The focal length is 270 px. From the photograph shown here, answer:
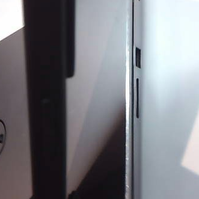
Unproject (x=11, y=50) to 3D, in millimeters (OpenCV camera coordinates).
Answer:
(-92, -52, 281)

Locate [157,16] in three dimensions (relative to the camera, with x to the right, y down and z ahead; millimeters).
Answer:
(39, -56, 186)

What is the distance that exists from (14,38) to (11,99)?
0.219 ft

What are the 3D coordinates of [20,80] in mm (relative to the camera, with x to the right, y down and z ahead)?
(-76, -18, 257)

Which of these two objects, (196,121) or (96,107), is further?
(96,107)

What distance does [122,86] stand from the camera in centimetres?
17.0

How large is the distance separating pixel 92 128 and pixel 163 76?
5.6cm

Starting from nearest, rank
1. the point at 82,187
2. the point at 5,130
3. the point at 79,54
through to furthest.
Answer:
the point at 82,187, the point at 79,54, the point at 5,130

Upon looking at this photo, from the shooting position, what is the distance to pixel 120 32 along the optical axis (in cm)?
18.0

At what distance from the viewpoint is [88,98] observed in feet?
0.619

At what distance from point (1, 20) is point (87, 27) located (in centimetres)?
21.4

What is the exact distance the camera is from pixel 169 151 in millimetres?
159

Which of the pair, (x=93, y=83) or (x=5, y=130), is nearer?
(x=93, y=83)

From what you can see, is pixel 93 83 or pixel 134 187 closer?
pixel 134 187

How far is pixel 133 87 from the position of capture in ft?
0.558

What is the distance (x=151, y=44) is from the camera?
0.186 meters

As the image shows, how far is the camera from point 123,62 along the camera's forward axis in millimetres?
173

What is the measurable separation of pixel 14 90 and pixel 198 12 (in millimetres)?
175

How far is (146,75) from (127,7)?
46mm

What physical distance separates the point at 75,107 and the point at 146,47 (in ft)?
0.211

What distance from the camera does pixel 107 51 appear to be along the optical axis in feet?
0.605

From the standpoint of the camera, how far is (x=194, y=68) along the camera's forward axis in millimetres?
161

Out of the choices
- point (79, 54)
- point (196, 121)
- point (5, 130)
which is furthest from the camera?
point (5, 130)
